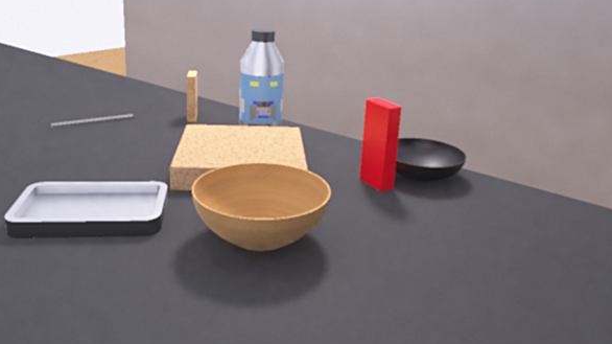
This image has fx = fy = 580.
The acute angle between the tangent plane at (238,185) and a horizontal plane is 60 degrees.
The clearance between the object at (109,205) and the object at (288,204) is 35 mm.
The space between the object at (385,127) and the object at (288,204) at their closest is 99 mm.
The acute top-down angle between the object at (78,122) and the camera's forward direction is 56 degrees.
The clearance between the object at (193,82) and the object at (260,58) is 61 mm.
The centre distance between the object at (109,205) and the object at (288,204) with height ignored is 152 mm.
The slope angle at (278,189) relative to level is 55 degrees.
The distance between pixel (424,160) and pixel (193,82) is 313 mm.
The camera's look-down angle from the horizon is 22 degrees.
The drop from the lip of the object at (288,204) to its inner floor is 40 mm.
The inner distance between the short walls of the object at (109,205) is 112 mm.
